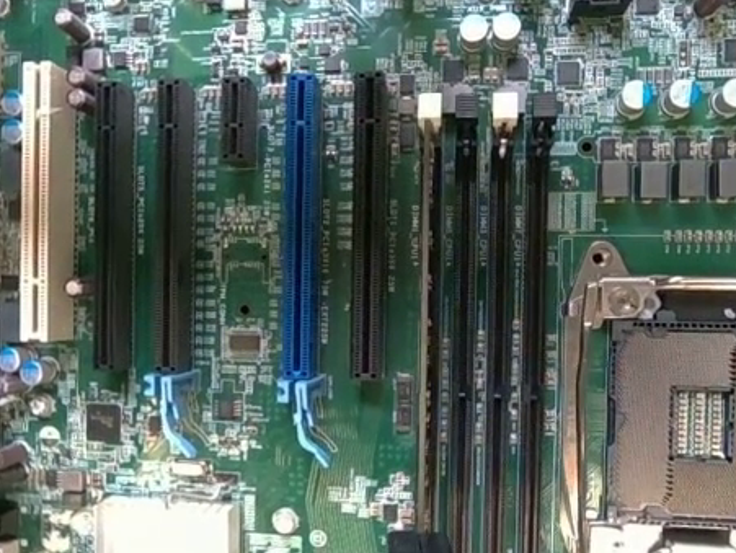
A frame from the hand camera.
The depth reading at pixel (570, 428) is 0.186 m.
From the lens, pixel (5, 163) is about 0.210 m away.
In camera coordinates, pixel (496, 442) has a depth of 0.187 m.
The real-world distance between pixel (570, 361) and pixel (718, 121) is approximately 0.081 m.
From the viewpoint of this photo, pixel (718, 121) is 0.185 m away.
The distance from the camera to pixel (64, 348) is 0.209 m.
